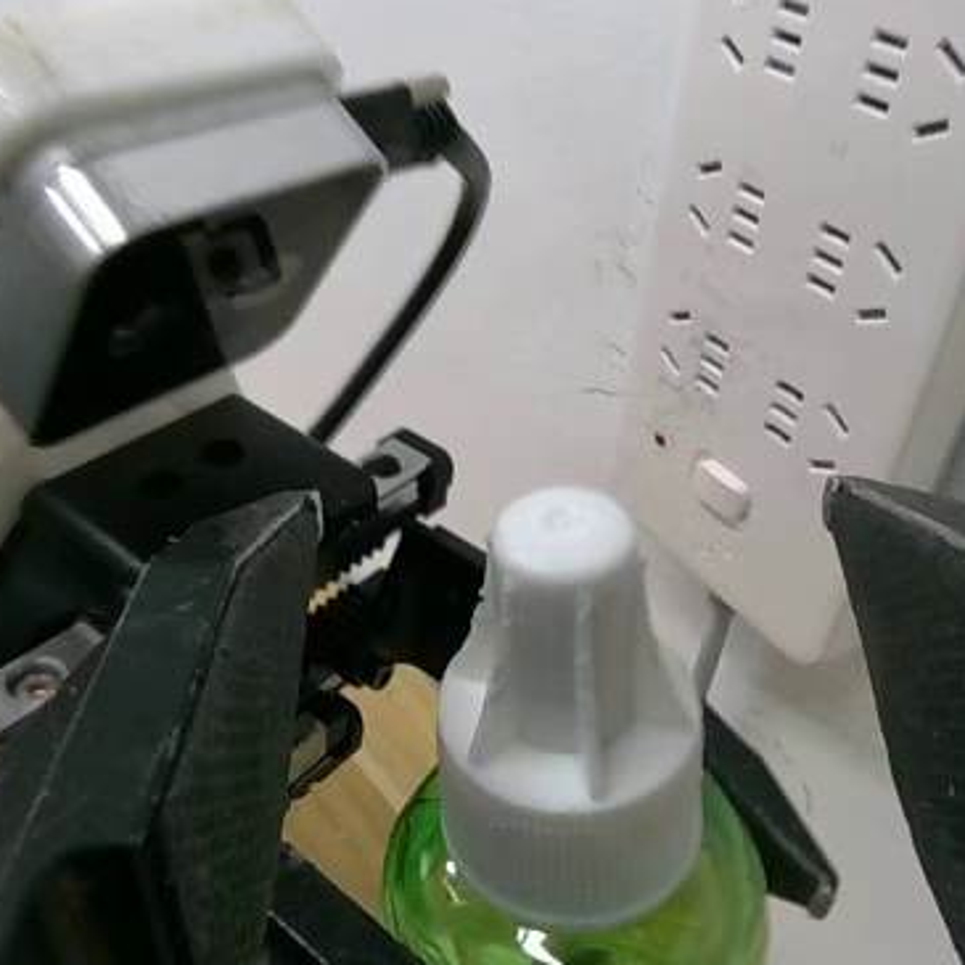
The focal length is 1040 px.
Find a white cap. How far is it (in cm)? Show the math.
Location: (569, 720)
Endpoints: (571, 490), (571, 926)
Apparent size = 926 - 490 = 436 px
Real size ≈ 4.9 cm
Distance = focal length · real size / apparent size = 1040 · 4.9 / 436 = 11.7 cm
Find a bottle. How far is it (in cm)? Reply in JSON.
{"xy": [575, 876], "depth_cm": 11.2}
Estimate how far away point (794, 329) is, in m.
0.24
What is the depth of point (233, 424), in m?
0.17
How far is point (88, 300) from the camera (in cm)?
10.6
